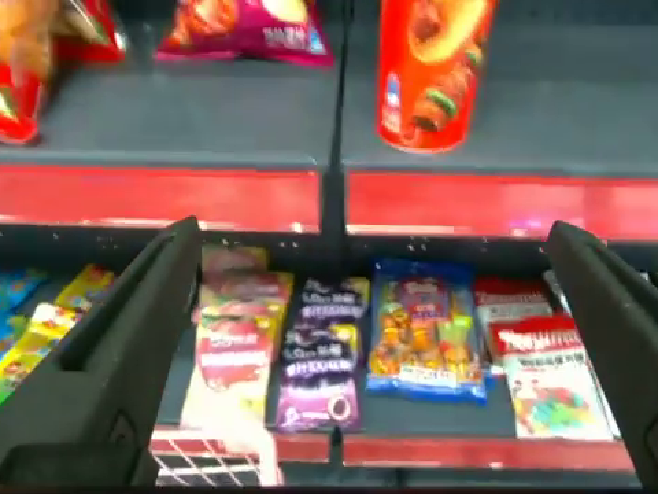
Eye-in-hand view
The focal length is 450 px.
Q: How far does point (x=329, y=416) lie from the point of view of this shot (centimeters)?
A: 57.6 cm from the camera.
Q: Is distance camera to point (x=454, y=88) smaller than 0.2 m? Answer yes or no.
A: no
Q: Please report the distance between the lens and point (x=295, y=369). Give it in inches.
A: It's roughly 24.5 in from the lens.
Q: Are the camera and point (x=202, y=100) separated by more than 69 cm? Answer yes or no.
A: no
